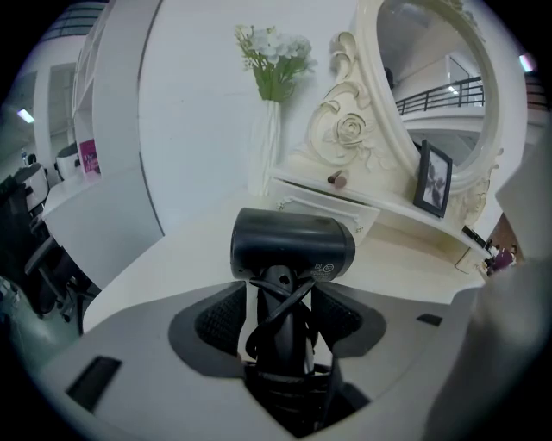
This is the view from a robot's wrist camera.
distance camera to the barrel @ x=292, y=245: 4 in
distance camera to the surface at x=233, y=159: 14 in
distance camera to the surface at x=191, y=213: 22 in
distance camera to the surface at x=285, y=248: 4 in
distance camera to the surface at x=291, y=135: 10 in
distance camera to the surface at x=296, y=152: 11 in
camera-to-surface at x=285, y=326 distance: 3 in
depth at the surface at x=360, y=239: 8 in
